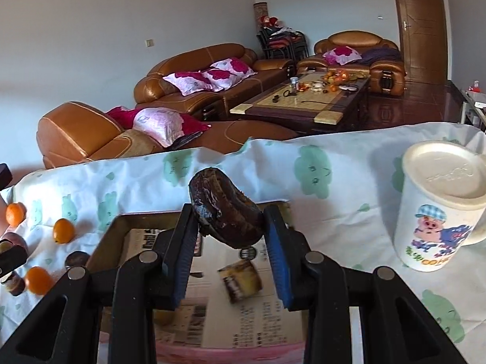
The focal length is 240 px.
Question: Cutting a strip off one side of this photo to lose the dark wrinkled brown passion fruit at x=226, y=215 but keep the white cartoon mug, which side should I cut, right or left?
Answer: Left.

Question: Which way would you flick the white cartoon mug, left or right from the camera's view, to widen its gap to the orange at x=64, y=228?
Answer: Right.

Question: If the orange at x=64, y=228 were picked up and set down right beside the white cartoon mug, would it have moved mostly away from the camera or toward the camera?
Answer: Toward the camera.

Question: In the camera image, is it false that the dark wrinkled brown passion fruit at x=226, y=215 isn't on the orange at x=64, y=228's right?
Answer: Yes.

